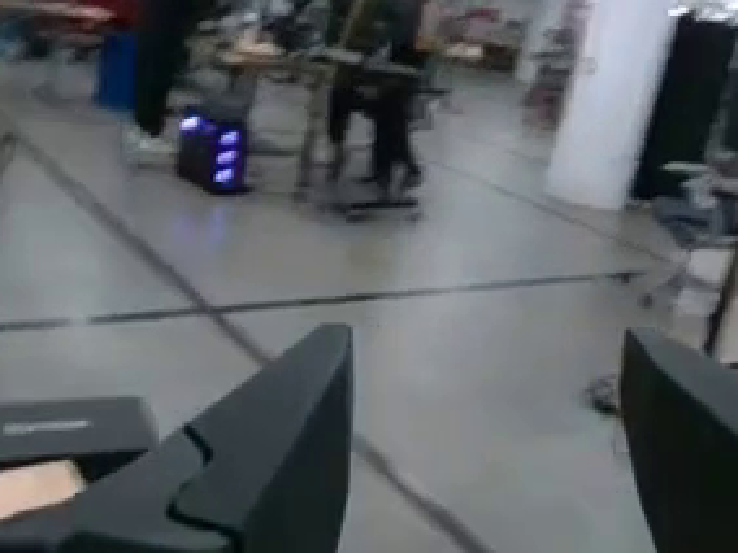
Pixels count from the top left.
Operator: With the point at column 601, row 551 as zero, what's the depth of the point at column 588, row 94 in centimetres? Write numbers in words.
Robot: Three hundred sixty-six centimetres
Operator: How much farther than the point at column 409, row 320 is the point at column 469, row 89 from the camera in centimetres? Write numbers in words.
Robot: Two hundred thirty-nine centimetres
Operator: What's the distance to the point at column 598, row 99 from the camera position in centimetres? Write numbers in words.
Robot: Six hundred thirty-three centimetres
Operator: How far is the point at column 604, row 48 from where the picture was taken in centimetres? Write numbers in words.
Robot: Six hundred eighteen centimetres
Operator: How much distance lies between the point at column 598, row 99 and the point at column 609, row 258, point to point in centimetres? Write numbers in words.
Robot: One hundred thirty centimetres
